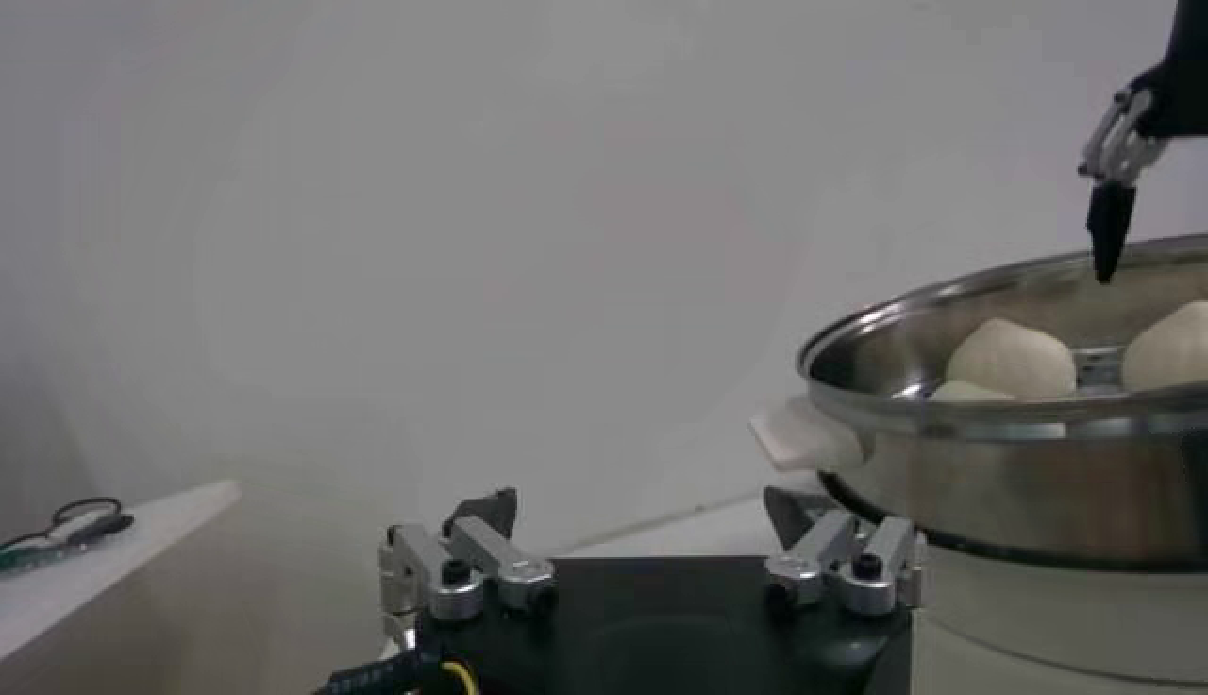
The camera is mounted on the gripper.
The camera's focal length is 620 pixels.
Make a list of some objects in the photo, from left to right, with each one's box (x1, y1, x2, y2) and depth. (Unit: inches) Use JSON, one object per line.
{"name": "silver metal steamer pot", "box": [753, 234, 1208, 572], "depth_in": 9.0}
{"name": "white steamed bun", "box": [929, 381, 1015, 402], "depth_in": 14.0}
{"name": "white steamed bun", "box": [946, 319, 1076, 398], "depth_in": 15.7}

